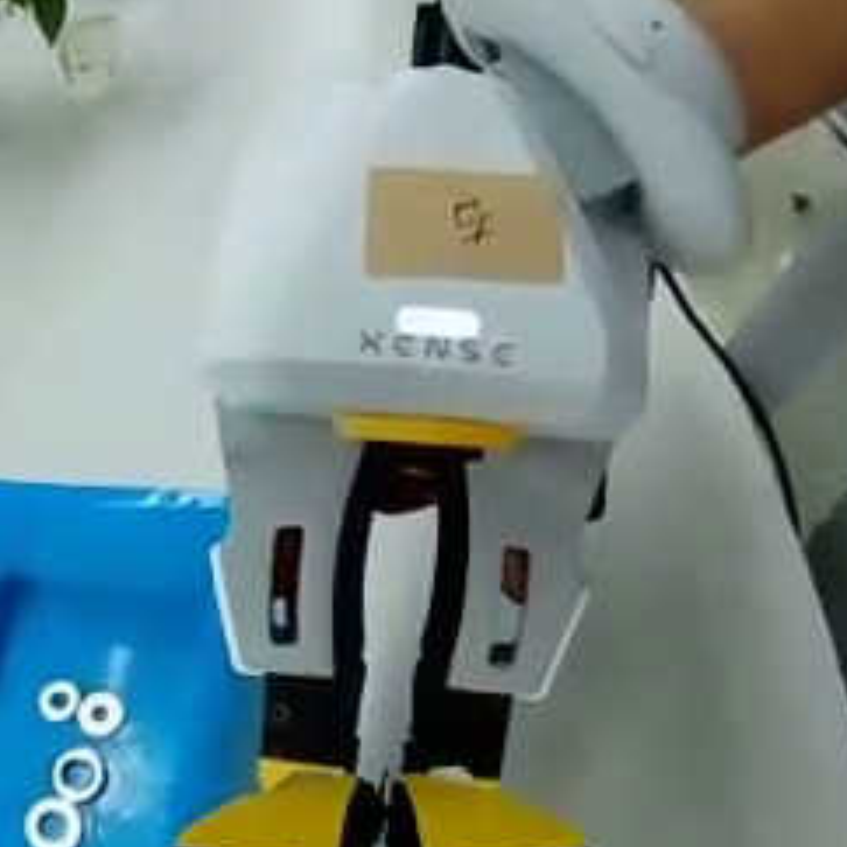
Could you estimate how far the washer near (54, 824) is from the camera? Use a full sentence. -> Seen from the camera, the washer near (54, 824) lies at a depth of 0.195 m.
what length is the tan label
Use a full sentence. -> The longest measurement of the tan label is around 0.025 m.
How much distance separates the camera from the tan label? Use a full sentence. -> The tan label has a depth from the camera of 0.090 m.
